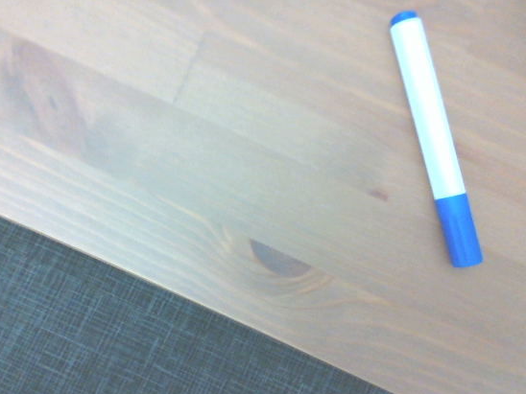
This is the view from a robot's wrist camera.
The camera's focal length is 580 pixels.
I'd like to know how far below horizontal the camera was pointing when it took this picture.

81 degrees

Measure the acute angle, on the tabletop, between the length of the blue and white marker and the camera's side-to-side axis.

76 degrees

